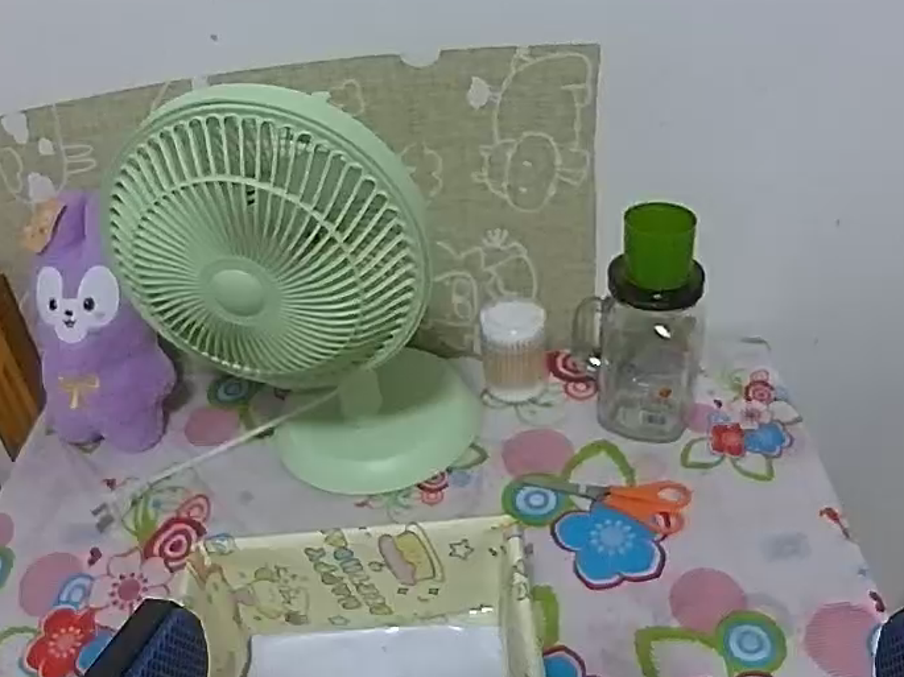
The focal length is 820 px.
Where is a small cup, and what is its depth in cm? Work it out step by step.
Pixel: (511, 329)
Endpoints: (513, 300), (513, 401)
Size in the image = 401 - 300 = 101 px
True size ≈ 8.9 cm
Depth = focal length * true size / size in the image = 820 * 8.9 / 101 = 72.3 cm
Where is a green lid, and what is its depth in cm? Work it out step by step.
Pixel: (657, 228)
Endpoints: (659, 202), (659, 292)
Size in the image = 292 - 202 = 90 px
True size ≈ 6.5 cm
Depth = focal length * true size / size in the image = 820 * 6.5 / 90 = 59.2 cm
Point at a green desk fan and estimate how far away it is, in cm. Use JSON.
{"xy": [261, 222], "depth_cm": 42.3}
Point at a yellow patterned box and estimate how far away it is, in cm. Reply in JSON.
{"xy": [422, 573], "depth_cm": 47.4}
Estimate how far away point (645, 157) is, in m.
0.67
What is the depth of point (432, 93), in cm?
61.6
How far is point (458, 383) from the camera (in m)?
0.69
